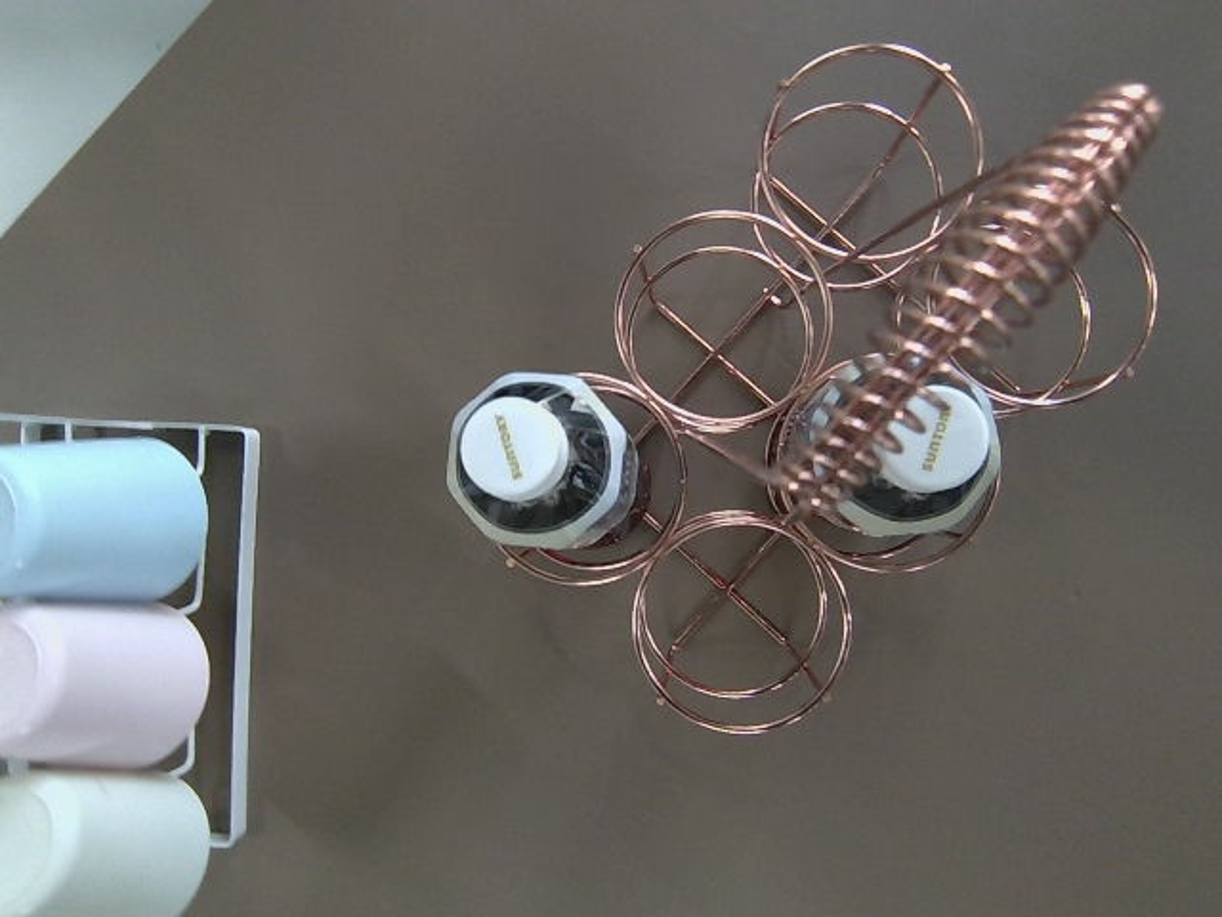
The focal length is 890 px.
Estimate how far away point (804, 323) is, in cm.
47.3
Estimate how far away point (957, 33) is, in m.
0.457
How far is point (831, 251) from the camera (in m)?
0.467
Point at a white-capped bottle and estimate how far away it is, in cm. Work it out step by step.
Position in the image: (545, 467)
Edge pixels: (541, 546), (553, 375)
Size in the image = sqrt((553 - 541)^2 + (546 - 375)^2) = 171 px
Physical size: about 6.5 cm
Distance = focal length * physical size / size in the image = 890 * 6.5 / 171 = 33.8 cm
